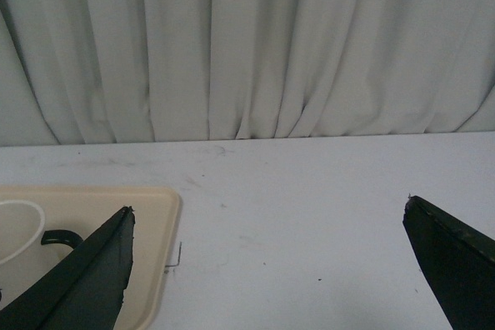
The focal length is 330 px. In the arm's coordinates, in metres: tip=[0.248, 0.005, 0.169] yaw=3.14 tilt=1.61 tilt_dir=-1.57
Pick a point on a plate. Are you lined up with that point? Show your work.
Plate: pixel (153, 238)
Where the gripper would land, going straight down: below the picture
Offset right in the picture ≈ -0.107 m
Offset up in the picture ≈ 0.233 m
Picture right, in the arm's axes = (cos(yaw), sin(yaw)) = (cos(3.14), sin(3.14)) = (-1.000, 0.002)
Picture up, in the arm's axes = (-sin(yaw), cos(yaw)) = (-0.002, -1.000)
Move = offset right * picture right + offset up * picture up = -0.107 * (-1.000, 0.002) + 0.233 * (-0.002, -1.000) = (0.107, -0.233) m
Target = tip + move = (0.248, 0.005) + (0.107, -0.233) = (0.355, -0.228) m
Length of the move = sqrt(0.107^2 + (-0.233)^2) = 0.256 m
Lined up (within 0.02 m)? 0.256 >= 0.02, so no
